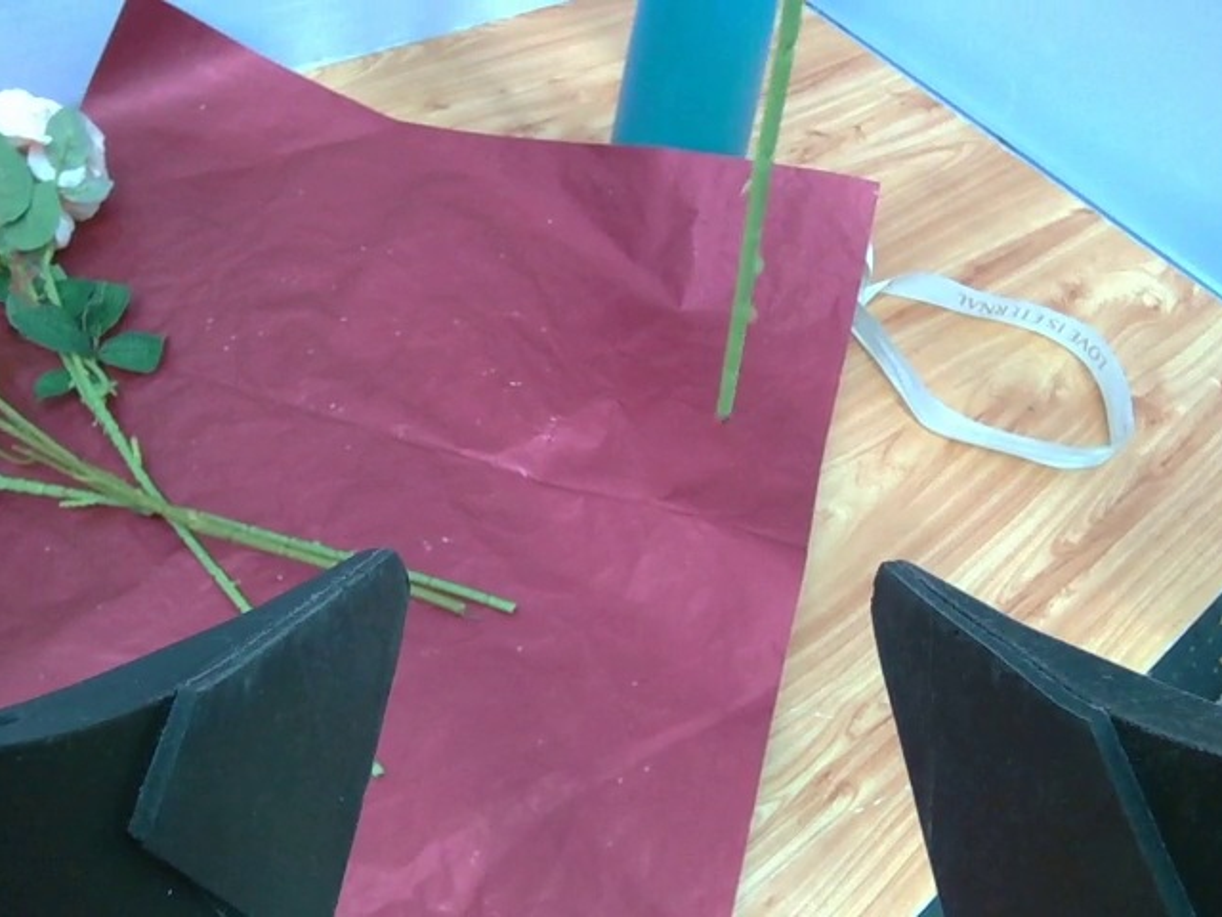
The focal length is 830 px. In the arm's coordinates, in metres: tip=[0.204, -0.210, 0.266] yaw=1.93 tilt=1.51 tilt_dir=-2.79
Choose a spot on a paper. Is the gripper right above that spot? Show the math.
Paper: pixel (434, 297)
Where the gripper would land: (576, 859)
Error right in the picture ≈ -0.110 m
Error up in the picture ≈ 0.323 m
Picture right, in the arm's axes = (cos(yaw), sin(yaw)) = (cos(1.93), sin(1.93)) = (-0.352, 0.936)
Picture up, in the arm's axes = (-sin(yaw), cos(yaw)) = (-0.936, -0.352)
Move = error right × picture right + error up × picture up = -0.110 × (-0.352, 0.936) + 0.323 × (-0.936, -0.352) = (-0.264, -0.217) m
New position = tip + move = (0.204, -0.210) + (-0.264, -0.217) = (-0.060, -0.427) m
Distance to move = √((-0.264)² + (-0.217)²) = 0.342 m
Lined up (within 0.02 m)? 0.342 ≥ 0.02, so no
